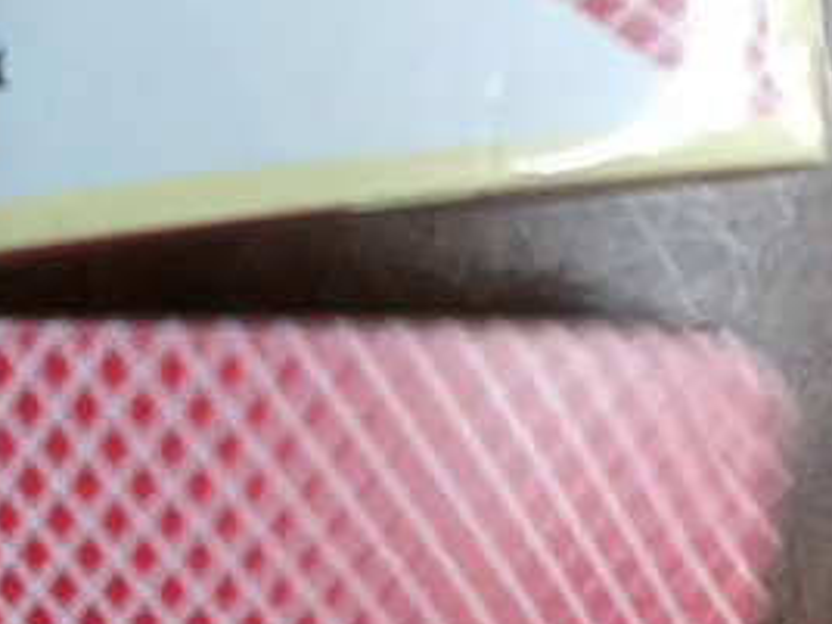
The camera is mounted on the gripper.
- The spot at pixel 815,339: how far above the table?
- It's 0.000 m up.
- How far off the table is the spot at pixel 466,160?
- It's 0.020 m up.
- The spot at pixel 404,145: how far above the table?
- Its height is 0.020 m.
